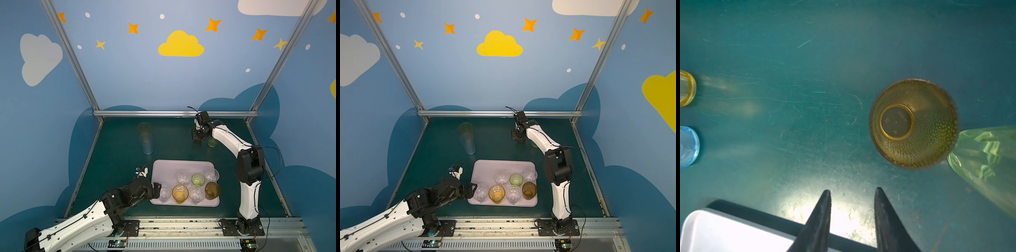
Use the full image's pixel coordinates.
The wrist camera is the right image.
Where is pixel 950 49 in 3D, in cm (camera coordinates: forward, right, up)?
(18.2, 13.9, 9.7)

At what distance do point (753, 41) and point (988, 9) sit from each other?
34.8cm

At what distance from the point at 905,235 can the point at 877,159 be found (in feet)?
0.458

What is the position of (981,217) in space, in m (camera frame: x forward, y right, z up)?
(0.184, 0.168, -0.108)

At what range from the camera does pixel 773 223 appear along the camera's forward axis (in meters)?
0.229

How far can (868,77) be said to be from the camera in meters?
0.201

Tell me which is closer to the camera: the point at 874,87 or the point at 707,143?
the point at 874,87

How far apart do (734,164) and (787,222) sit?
123 millimetres

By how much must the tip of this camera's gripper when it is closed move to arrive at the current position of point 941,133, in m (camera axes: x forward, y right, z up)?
(0.027, 0.083, 0.037)

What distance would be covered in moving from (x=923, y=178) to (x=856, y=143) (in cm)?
10.0

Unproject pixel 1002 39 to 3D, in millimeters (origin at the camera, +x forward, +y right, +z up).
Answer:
(172, 201, 104)

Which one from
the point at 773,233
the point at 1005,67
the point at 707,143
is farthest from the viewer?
the point at 707,143

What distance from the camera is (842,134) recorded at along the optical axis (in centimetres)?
20.9

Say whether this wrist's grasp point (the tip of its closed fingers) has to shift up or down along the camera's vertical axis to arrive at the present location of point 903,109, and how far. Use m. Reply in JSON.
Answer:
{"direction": "up", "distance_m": 0.066}

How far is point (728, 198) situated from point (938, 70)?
1.213 feet

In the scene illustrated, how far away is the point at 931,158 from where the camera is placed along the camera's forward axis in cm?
12.2

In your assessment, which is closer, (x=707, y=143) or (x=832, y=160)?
(x=832, y=160)

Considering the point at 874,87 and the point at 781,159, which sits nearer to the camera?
the point at 874,87

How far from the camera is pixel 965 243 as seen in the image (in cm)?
18.8

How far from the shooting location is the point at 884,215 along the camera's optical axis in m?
0.074

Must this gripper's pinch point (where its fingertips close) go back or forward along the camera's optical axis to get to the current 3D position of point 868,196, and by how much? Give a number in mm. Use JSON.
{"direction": "forward", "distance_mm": 108}

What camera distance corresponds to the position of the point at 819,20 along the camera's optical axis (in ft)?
0.687

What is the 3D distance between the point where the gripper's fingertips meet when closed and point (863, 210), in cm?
13.0

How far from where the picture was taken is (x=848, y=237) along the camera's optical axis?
21.1 cm

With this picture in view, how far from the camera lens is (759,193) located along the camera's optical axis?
232 mm

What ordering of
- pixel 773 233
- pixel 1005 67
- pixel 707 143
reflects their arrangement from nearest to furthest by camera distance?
pixel 1005 67, pixel 773 233, pixel 707 143
